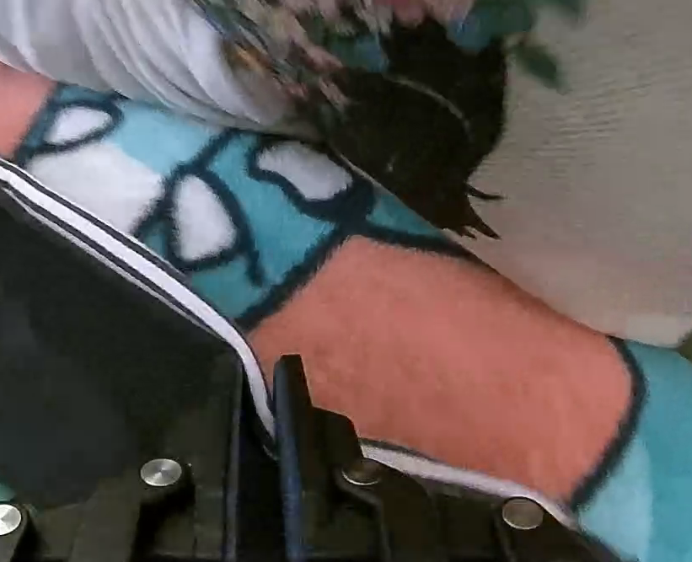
measured distance the spot at 645,364 to the pants located at 58,321: 20.8 centimetres
camera-to-spot at 268,178 distance: 19.1 centimetres
the pants located at 58,321 observed depth: 15.0 centimetres
the spot at 645,364 camera range: 17.1 centimetres
